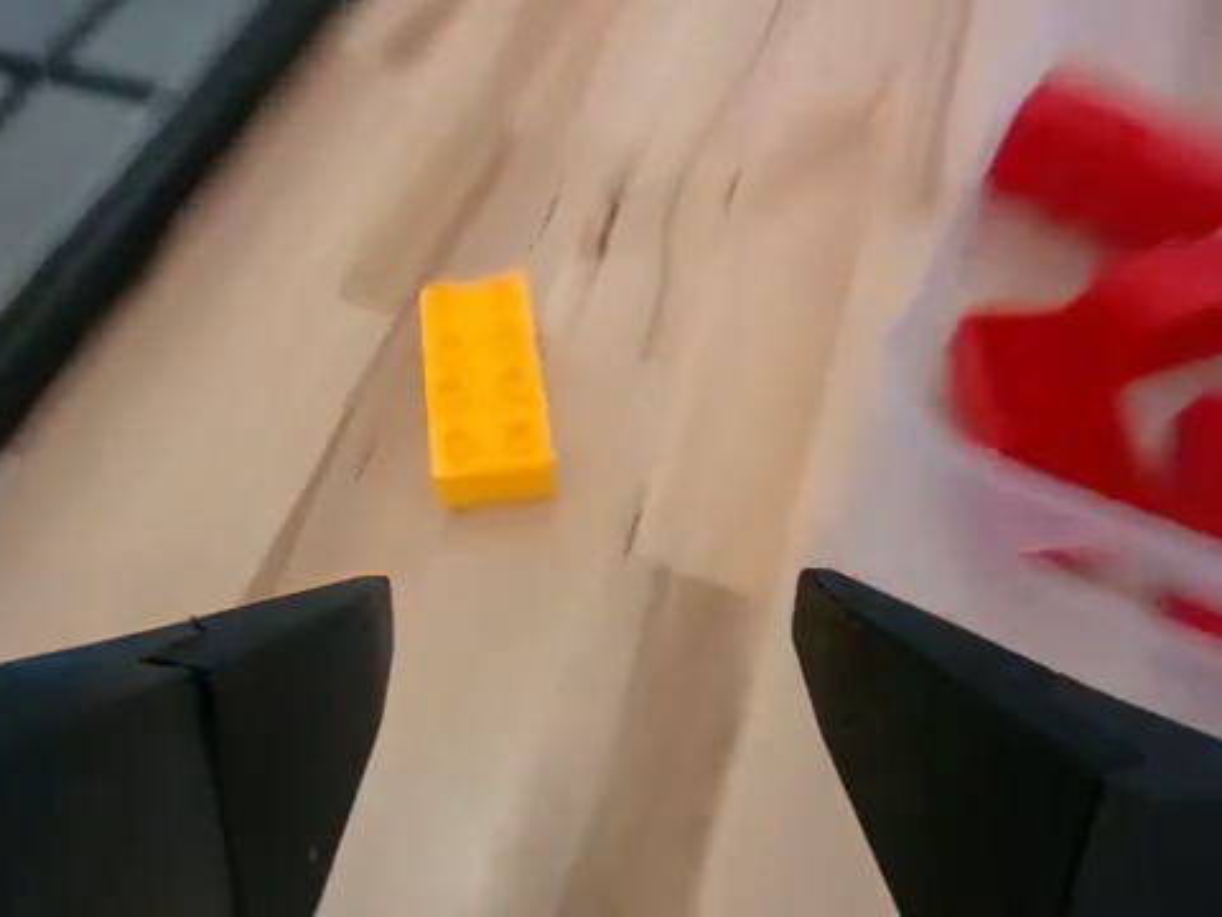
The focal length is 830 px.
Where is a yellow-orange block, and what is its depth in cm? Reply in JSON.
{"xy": [484, 370], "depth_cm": 22.6}
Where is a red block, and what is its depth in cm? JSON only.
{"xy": [1134, 174], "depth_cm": 23.6}
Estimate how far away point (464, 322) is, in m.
0.234
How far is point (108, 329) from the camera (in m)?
0.270
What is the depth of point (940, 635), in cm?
8.3
